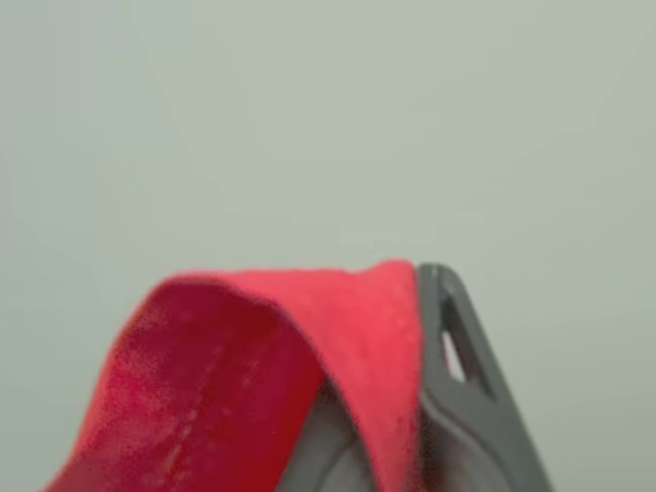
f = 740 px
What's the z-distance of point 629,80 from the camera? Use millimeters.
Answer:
~539 millimeters
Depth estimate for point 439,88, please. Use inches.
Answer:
~22.7 inches
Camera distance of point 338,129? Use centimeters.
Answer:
~60.6 centimeters
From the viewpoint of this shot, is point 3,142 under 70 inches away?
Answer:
Yes
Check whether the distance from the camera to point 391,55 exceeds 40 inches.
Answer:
No
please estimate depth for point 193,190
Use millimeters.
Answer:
~653 millimeters
